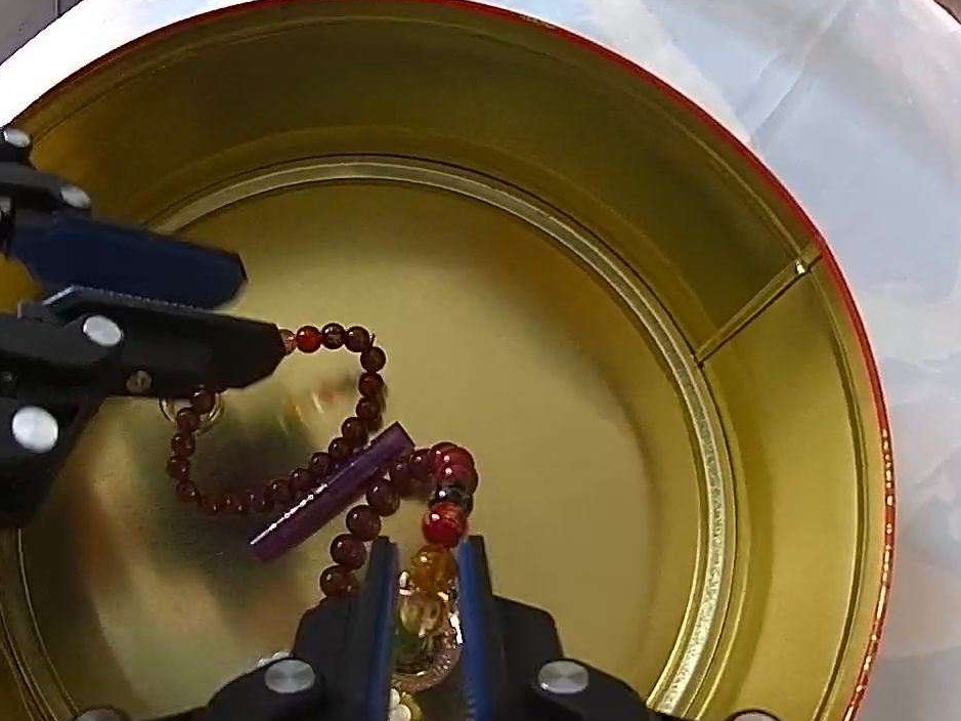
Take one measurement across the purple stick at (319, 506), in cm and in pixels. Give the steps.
Real span ≈ 6.0 cm
Opposite edges: (256, 558), (407, 435)
Apparent span = √((407 − 256)² + (558 − 435)²) = 195 px
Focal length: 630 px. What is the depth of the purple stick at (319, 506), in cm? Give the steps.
Depth = focal length × real span ÷ apparent span = 630 × 6.0 ÷ 195 = 19.4 cm
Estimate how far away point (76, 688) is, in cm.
16.9
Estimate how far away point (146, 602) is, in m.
0.180
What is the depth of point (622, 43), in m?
0.265
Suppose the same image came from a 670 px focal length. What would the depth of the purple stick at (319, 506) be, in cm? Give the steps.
Depth = focal length × real span ÷ apparent span = 670 × 6.0 ÷ 195 = 20.6 cm
